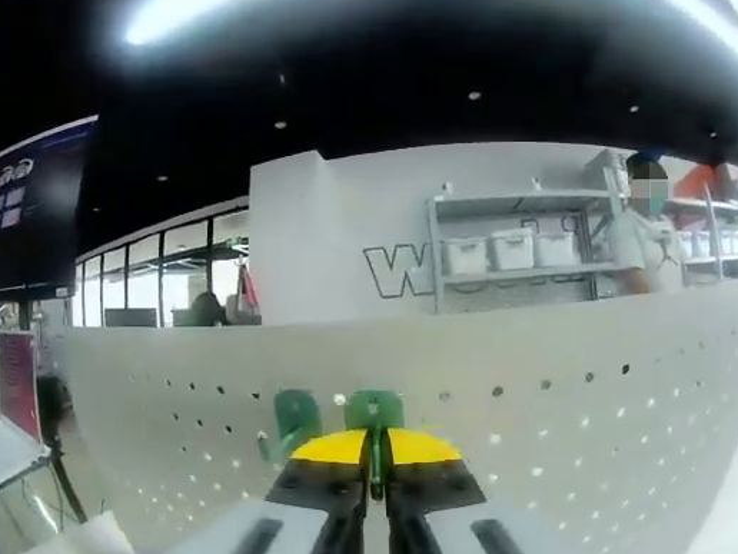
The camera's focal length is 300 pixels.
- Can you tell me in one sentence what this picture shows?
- A gripper with yellow-marked fingers is at a white board full of holes with green pieces on it, in a room with shelves of white bins and a person in the background.
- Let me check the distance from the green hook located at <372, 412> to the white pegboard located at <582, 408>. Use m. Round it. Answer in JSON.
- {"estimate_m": 0.1}
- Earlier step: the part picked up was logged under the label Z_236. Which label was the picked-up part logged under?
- Z_236
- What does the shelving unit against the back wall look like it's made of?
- Metal
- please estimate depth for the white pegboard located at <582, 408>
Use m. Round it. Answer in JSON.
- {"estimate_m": 0.1}
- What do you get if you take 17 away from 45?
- 28
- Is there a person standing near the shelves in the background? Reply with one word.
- Yes
